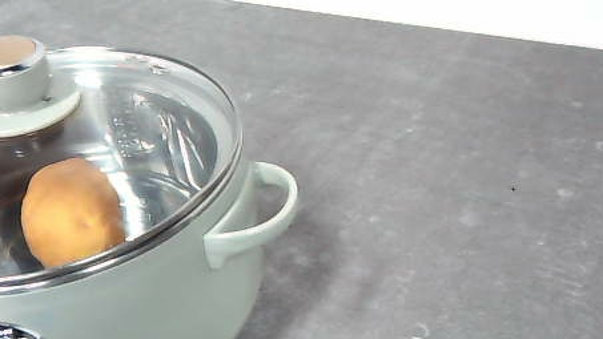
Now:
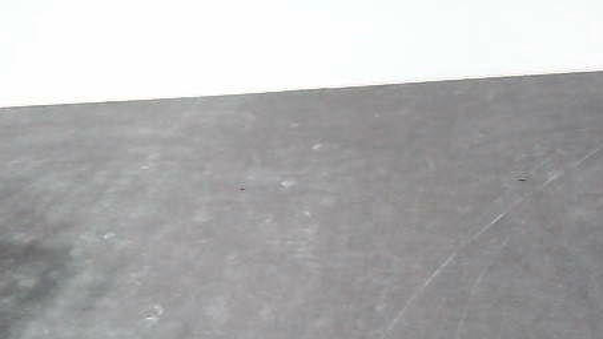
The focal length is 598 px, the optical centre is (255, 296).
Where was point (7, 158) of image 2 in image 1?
[268, 85]
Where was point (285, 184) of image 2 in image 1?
[562, 193]
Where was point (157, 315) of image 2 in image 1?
[424, 337]
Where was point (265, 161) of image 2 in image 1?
[540, 153]
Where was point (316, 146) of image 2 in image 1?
[599, 145]
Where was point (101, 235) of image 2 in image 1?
[367, 218]
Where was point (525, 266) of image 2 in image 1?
out of view
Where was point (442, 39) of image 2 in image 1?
out of view
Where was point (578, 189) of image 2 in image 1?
out of view
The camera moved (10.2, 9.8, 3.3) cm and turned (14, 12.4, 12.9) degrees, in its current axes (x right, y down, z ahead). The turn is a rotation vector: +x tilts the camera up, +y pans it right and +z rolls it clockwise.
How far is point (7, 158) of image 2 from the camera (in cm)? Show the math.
Match in image 1: (268, 85)
Lens distortion: small
With the camera's turn undone = (268, 85) rotated by (-14, -12.4, -12.9) degrees = (110, 252)
Shift in x = 110 - 7 = 103 px
Pixels from centre = 110 - 255 = -145 px
Depth = (focal length * move right - pixels from centre * move ahead) / shift = (598 * 10.2 - (-145) * 3.3) / 103 = (6099.6 - (-478.5)) / 103 = 6578.1 / 103 = 63.9 cm
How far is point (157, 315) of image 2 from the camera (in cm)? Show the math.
Match in image 1: (424, 337)
Lens distortion: small
With the camera's turn undone = (424, 337) rotated by (-14, -12.4, -12.9) degrees = (316, 459)
Shift in x = 316 - 157 = 159 px
Pixels from centre = 316 - 255 = 61 px
Depth = (focal length * move right - pixels from centre * move ahead) / shift = (598 * 10.2 - 61 * 3.3) / 159 = (6099.6 - 201.3) / 159 = 5898.3 / 159 = 37.1 cm
